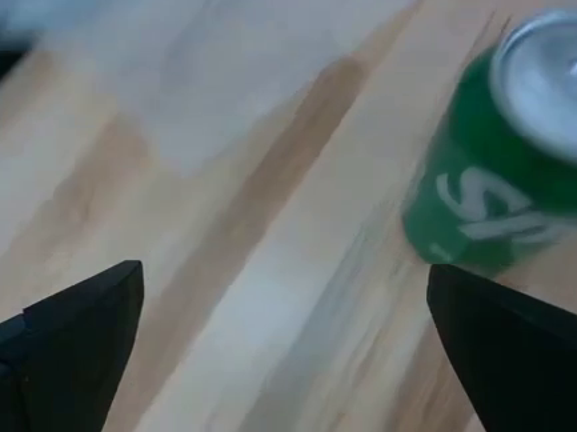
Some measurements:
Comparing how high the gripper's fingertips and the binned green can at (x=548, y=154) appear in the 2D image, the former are lower.
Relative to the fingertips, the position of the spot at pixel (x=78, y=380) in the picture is lower.
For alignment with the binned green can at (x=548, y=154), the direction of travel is right.
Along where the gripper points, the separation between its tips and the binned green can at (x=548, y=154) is 1.9 cm.
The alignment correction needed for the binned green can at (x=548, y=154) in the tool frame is 7.2 cm to the right and 3.0 cm up.
